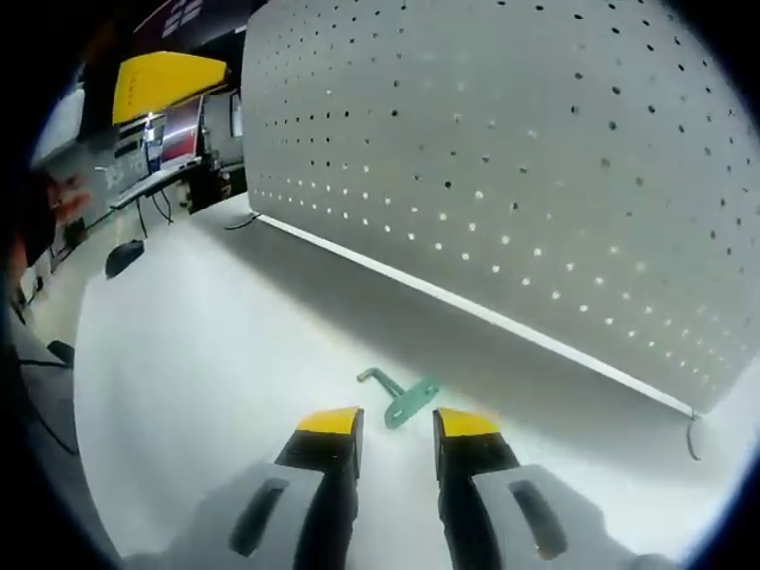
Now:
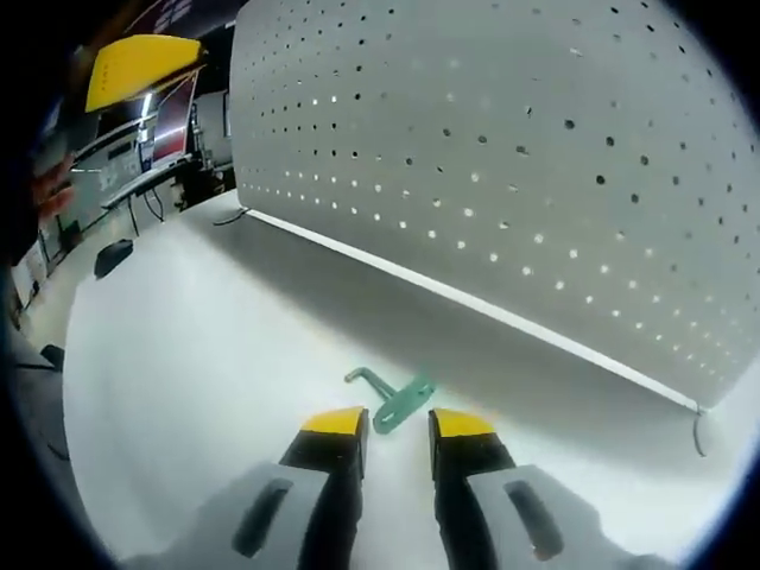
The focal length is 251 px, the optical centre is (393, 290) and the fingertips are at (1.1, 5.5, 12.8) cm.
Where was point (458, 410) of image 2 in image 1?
[463, 410]
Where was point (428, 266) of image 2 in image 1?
[434, 275]
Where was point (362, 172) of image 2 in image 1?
[373, 185]
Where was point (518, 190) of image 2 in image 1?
[518, 207]
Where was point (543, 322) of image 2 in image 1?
[542, 329]
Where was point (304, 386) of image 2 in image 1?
[312, 386]
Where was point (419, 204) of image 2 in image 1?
[427, 218]
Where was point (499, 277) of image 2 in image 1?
[500, 286]
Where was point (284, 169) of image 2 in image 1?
[297, 178]
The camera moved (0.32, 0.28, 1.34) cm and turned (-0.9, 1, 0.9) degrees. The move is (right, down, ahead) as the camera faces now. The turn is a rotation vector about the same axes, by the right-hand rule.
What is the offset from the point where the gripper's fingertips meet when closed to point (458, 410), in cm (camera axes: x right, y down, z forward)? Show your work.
Same point in image 1: (463, 410)
Lens distortion: too large to triangulate
Estimated depth ≈ 12.8 cm
Right of the camera ≈ 3.7 cm
Down from the camera ≈ 6.9 cm
Offset = (right, down, depth) - fingertips = (3.7, 6.9, 12.8) - (1.1, 5.5, 12.8) = (2.6, 1.4, 0.0) cm
Between the fingers? maybe
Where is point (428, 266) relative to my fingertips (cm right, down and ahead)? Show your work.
Same point in image 1: (434, 275)
Lens distortion: small
With the camera's turn undone = (434, 275) rotated by (0.9, -1, -0.9) degrees = (429, 270)
Shift in y = 270 - 266 = 4 px, too small to triangulate
Estimated depth ≈ 20.4 cm
Right of the camera = (x - centre x) * depth / focal length = (428 - 393) * 20.4 / 251 = 2.8 cm
Down from the camera = (y - centre y) * depth / focal length = (266 - 290) * 20.4 / 251 = -2.0 cm
Offset = (right, down, depth) - fingertips = (2.8, -2.0, 20.4) - (1.1, 5.5, 12.8) = (1.7, -7.5, 7.6) cm
Between the fingers? no
